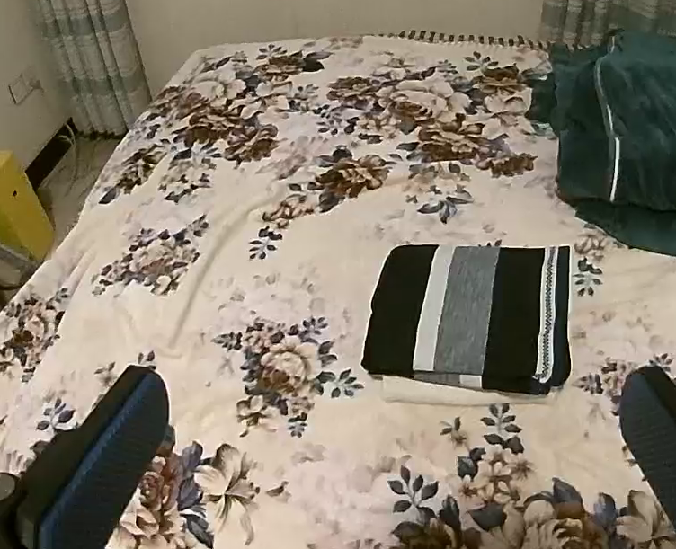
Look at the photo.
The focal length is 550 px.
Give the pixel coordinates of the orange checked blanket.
not found
